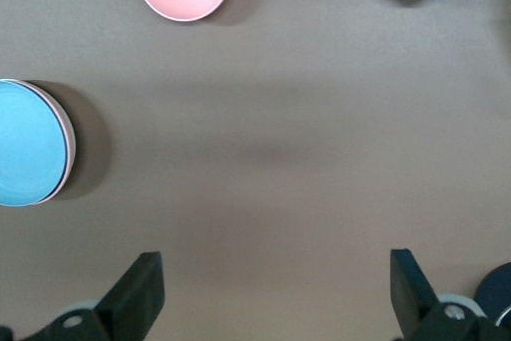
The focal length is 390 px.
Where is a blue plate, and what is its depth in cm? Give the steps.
Location: (23, 135)
Opposite edges: (24, 86), (24, 205)
Span in the image = 205 - 86 = 119 px
True span: about 18.8 cm
Depth = focal length * true span / span in the image = 390 * 18.8 / 119 = 61.6 cm
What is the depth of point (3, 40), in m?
0.613
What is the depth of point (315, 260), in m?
0.627
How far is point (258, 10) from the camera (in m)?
0.568
